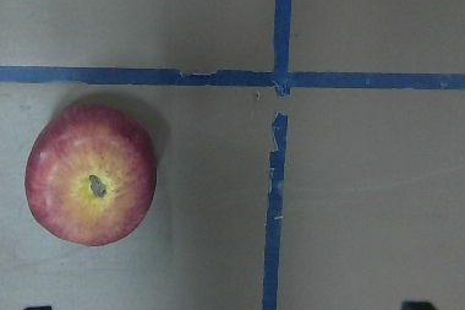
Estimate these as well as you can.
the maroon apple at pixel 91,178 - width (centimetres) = 6.8
